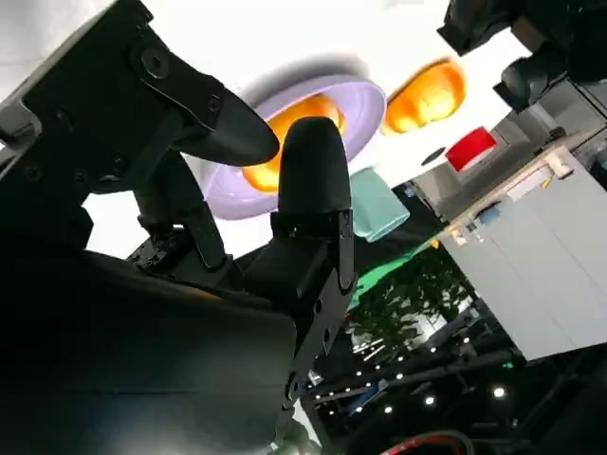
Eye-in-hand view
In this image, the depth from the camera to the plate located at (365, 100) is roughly 36 cm.
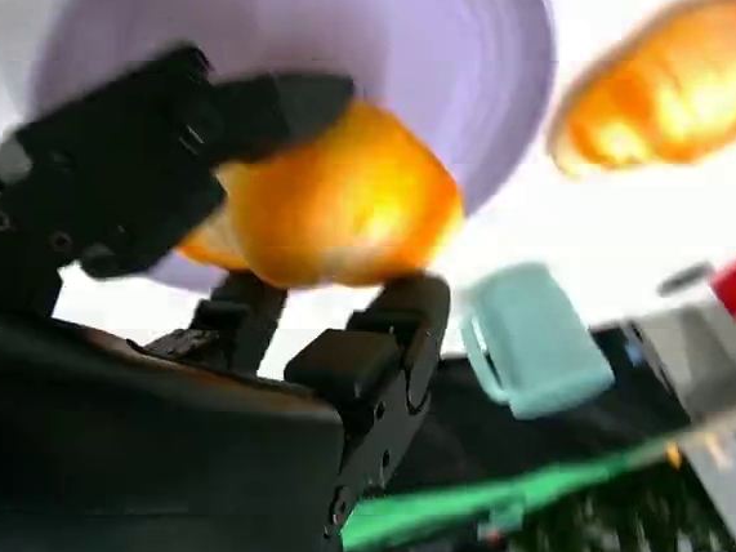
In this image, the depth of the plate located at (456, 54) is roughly 21 cm.
